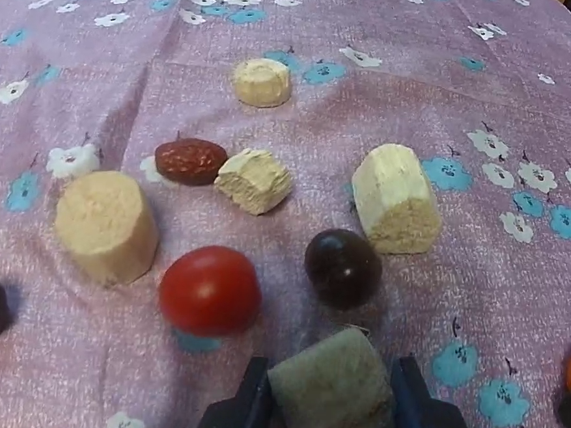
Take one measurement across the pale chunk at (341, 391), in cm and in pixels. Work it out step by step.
Actual span: about 3.2 cm
Edge pixels: (284, 423), (386, 367)
Span in the image = sqrt((386 - 284)^2 + (423 - 367)^2) = 116 px
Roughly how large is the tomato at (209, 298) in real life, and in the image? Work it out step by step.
Actual span: about 2.8 cm
Edge pixels: (199, 248), (217, 337)
Span in the image = sqrt((217 - 199)^2 + (337 - 248)^2) = 91 px
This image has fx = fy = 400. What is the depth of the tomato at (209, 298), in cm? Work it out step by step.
Distance = focal length * actual span / span in the image = 400 * 2.8 / 91 = 12.3 cm
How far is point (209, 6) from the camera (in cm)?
23.6
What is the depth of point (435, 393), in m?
0.134
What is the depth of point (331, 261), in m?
0.133
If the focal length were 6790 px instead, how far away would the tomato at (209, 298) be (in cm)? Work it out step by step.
Distance = focal length * actual span / span in the image = 6790 * 2.8 / 91 = 208.9 cm
